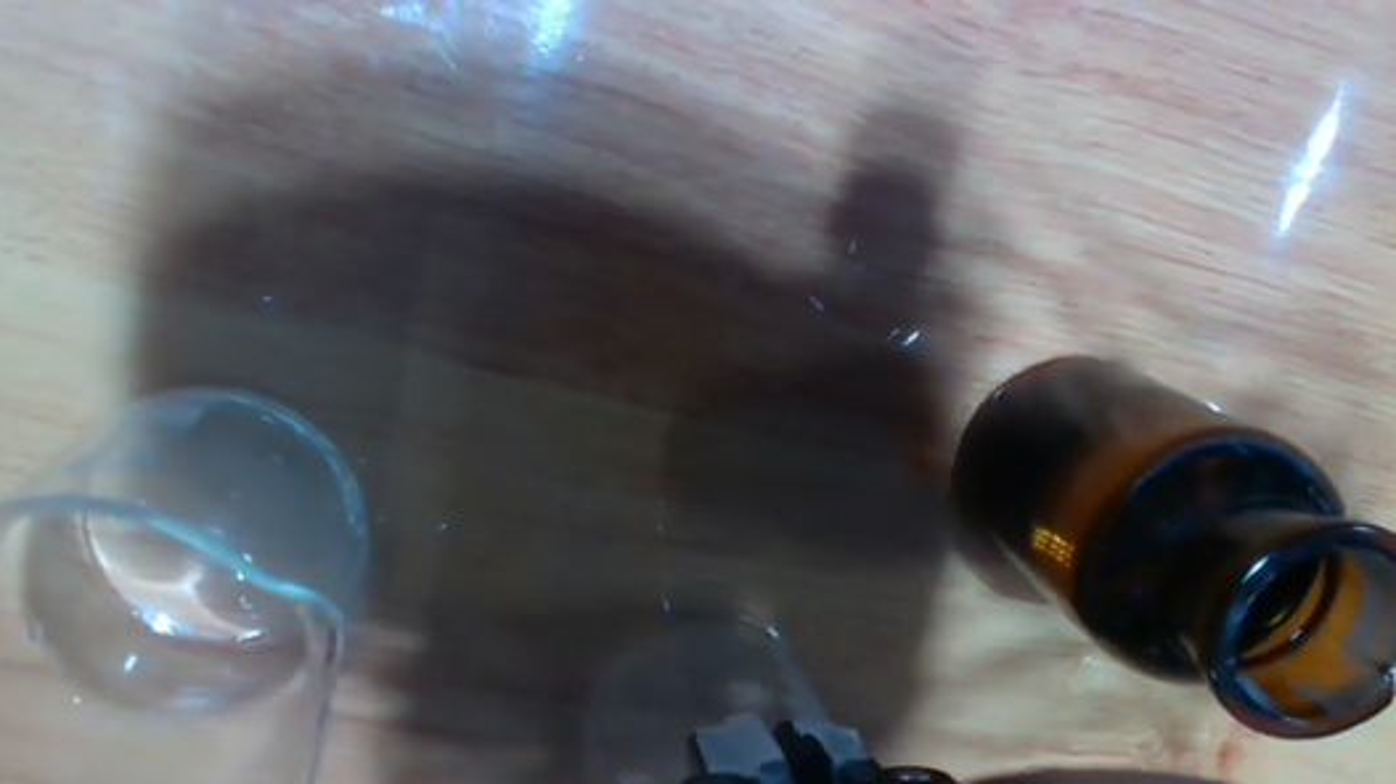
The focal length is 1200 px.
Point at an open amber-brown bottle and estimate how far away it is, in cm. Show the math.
Location: (1166, 541)
Edges: (1127, 663), (1251, 426)
Size in pixels = √((1251 - 1127)² + (663 - 426)²) = 267 px
Physical size ≈ 5.2 cm
Distance = focal length × physical size / size in pixels = 1200 × 5.2 / 267 = 23.4 cm
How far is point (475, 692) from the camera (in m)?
0.320
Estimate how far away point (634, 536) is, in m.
0.309
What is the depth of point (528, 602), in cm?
31.3
